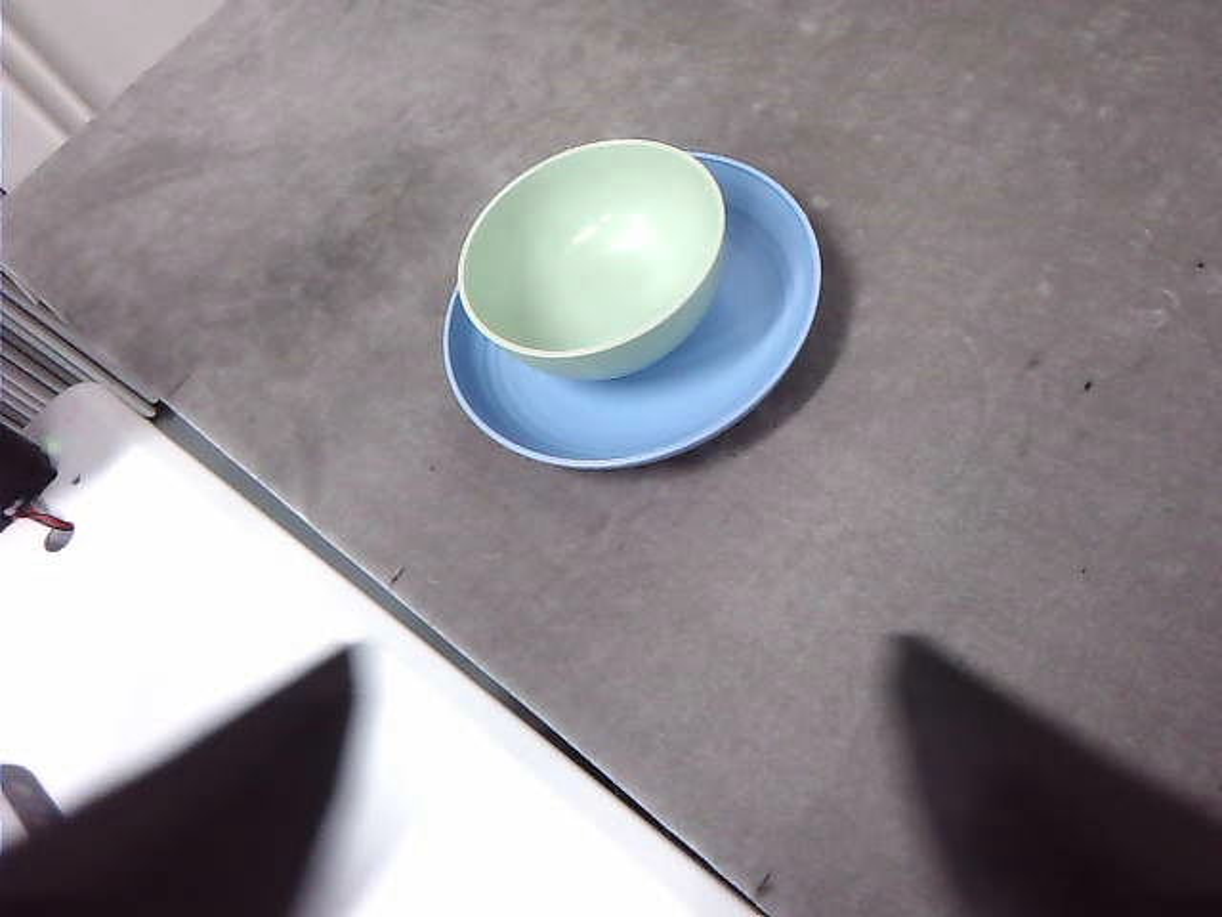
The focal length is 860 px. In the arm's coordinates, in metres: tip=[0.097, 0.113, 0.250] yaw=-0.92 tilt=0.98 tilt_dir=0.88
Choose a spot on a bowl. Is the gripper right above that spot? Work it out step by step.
Bowl: pixel (590, 255)
Where the gripper would land: (826, 878)
Error right in the image: about -0.088 m
Error up in the image: about 0.303 m
Image right, in the arm's axes = (cos(yaw), sin(yaw)) = (cos(-0.92), sin(-0.92)) = (0.606, -0.796)
Image up, in the arm's axes = (-sin(yaw), cos(yaw)) = (0.796, 0.606)
Move = error right * image right + error up * image up = -0.088 * (0.606, -0.796) + 0.303 * (0.796, 0.606) = (0.188, 0.254) m
Goal = tip + move = (0.097, 0.113) + (0.188, 0.254) = (0.285, 0.367) m
Distance to move = sqrt(0.188^2 + 0.254^2) = 0.316 m
Lined up (within 0.02 m)? 0.316 >= 0.02, so no
